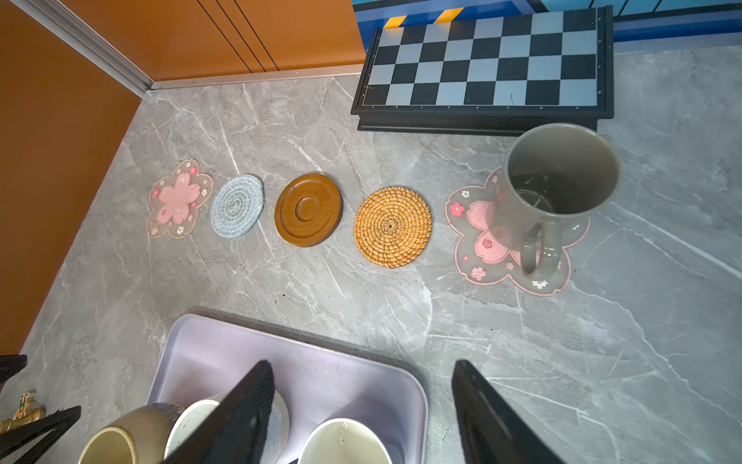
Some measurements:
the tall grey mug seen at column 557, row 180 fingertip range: 28.1 cm
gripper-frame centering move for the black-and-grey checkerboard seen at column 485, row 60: right by 17.3 cm, up by 11.4 cm
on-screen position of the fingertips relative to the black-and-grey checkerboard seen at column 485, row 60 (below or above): below
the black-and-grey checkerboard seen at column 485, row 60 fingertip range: 40.2 cm
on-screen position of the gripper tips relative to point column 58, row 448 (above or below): above
